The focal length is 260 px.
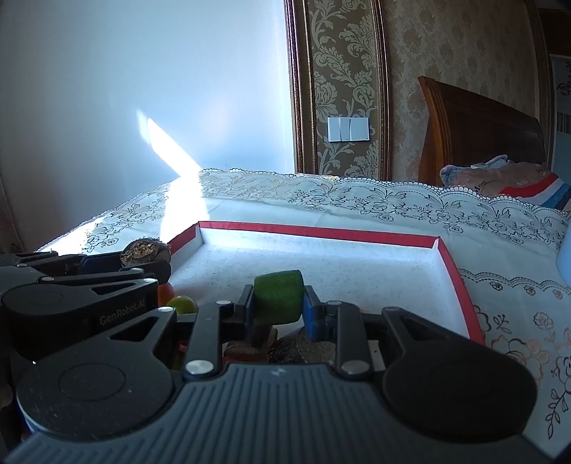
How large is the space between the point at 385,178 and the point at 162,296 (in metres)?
1.01

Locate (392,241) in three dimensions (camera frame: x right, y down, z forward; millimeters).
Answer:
(133, 18, 288)

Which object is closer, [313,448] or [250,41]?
[313,448]

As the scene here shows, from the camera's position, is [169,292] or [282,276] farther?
[169,292]

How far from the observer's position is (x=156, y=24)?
0.65 m

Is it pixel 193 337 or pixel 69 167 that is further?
pixel 69 167

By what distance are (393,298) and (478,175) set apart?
981 mm

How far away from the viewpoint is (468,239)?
1.047 feet

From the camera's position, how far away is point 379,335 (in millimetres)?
83

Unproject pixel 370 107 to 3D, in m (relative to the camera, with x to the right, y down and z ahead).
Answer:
(0.352, -0.448, 0.894)

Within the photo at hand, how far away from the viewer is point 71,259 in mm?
151

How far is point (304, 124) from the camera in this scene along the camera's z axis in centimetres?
84.5

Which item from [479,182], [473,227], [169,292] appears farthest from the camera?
[479,182]

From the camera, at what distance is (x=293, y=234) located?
0.32m

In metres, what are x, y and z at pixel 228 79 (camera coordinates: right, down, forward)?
(-0.165, -0.492, 0.790)

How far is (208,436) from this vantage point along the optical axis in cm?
3.5

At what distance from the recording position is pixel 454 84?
1017mm

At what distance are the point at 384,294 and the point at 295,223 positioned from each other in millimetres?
200

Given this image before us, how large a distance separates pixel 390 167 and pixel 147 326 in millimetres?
1156

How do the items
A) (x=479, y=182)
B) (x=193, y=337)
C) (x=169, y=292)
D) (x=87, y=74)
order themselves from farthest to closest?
(x=479, y=182)
(x=87, y=74)
(x=169, y=292)
(x=193, y=337)

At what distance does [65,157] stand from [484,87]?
2.16m

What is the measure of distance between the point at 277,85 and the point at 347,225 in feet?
2.14

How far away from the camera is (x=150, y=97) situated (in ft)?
2.46
